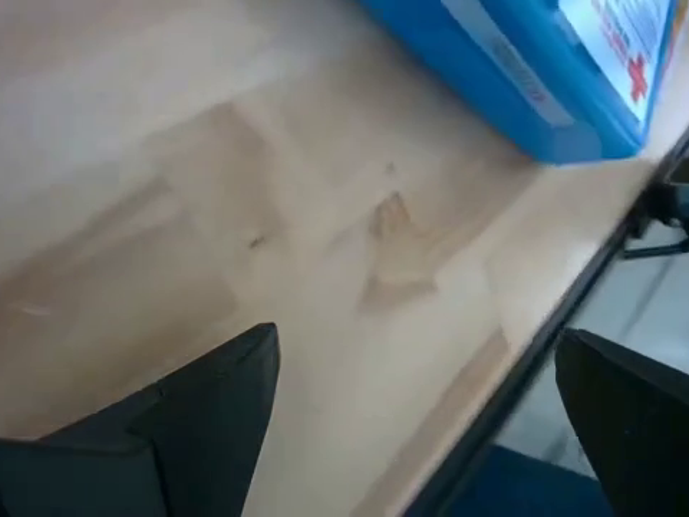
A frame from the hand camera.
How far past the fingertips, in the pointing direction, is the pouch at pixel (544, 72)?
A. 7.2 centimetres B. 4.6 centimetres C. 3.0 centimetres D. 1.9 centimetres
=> A.
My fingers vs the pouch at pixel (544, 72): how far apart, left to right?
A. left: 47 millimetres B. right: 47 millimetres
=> B.
